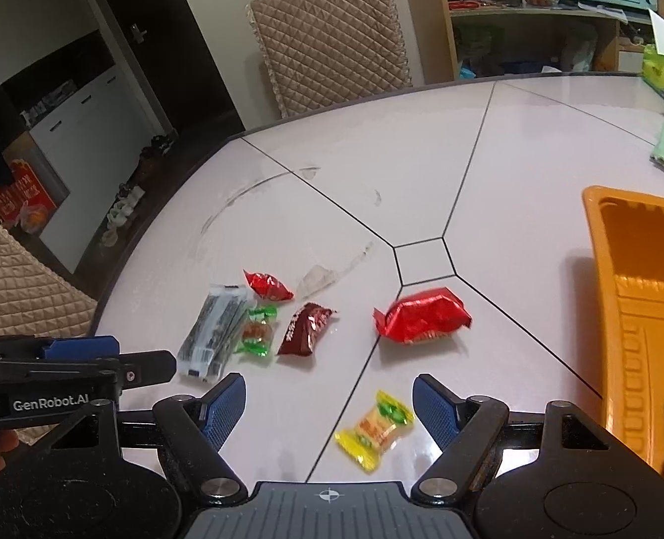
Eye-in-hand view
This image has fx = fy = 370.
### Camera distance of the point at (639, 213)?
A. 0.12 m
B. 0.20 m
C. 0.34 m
B

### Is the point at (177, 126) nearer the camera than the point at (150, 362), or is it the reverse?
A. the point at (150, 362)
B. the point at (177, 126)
A

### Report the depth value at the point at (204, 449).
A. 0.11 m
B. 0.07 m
B

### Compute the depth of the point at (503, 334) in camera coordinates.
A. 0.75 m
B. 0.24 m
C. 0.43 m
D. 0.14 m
B

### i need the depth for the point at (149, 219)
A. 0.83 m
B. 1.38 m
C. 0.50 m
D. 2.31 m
C

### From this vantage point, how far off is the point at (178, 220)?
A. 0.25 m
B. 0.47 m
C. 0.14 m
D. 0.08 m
B

